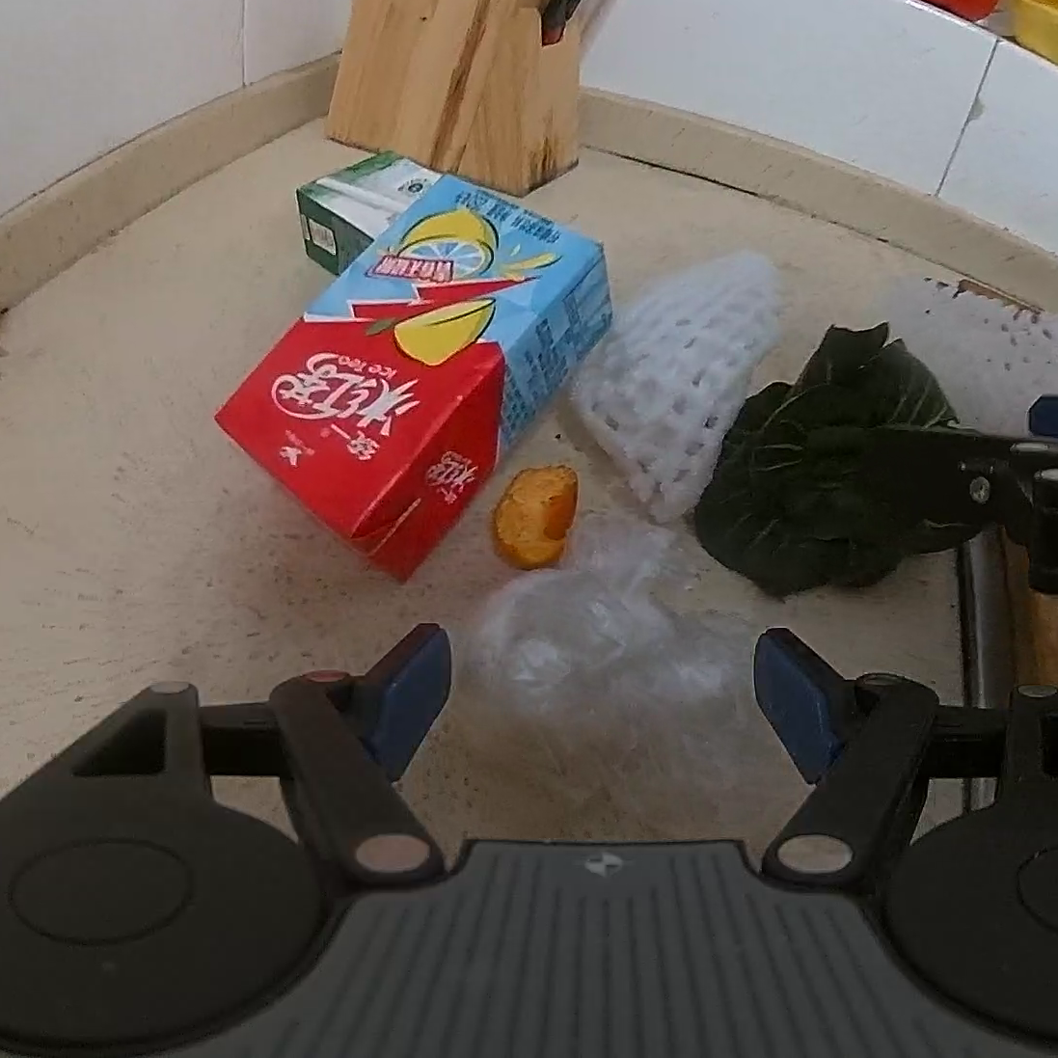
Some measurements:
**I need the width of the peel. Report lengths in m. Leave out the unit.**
0.025

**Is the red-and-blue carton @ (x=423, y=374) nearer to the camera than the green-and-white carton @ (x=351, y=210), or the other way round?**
red-and-blue carton

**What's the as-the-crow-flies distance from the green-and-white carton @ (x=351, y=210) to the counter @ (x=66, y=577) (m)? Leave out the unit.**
0.183

